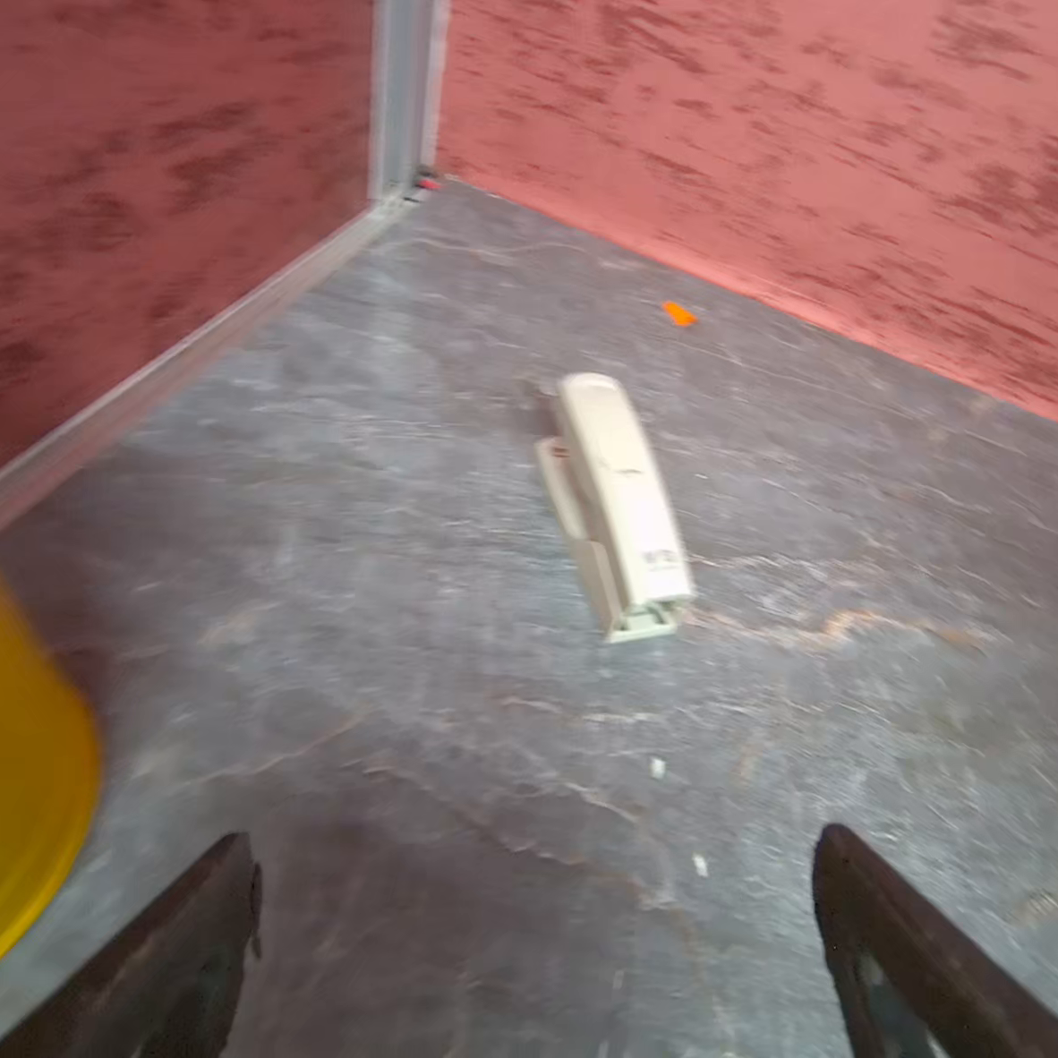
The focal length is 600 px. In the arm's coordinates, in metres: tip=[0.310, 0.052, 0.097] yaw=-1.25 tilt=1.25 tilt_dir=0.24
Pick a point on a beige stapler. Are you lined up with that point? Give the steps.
Beige stapler: at (619, 504)
Where the gripper would land if it went straight down: (455, 972)
Offset right in the picture ~ 0.044 m
Offset up in the picture ~ 0.130 m
Picture right, in the arm's axes = (cos(yaw), sin(yaw)) = (cos(-1.25), sin(-1.25)) = (0.315, -0.949)
Picture up, in the arm's axes = (-sin(yaw), cos(yaw)) = (0.949, 0.315)
Move = offset right * picture right + offset up * picture up = 0.044 * (0.315, -0.949) + 0.130 * (0.949, 0.315) = (0.137, -0.001) m
New position = tip + move = (0.310, 0.052) + (0.137, -0.001) = (0.447, 0.051) m
Distance to move = sqrt(0.137**2 + (-0.001)**2) = 0.137 m
Lined up (within 0.02 m)? 0.137 >= 0.02, so no
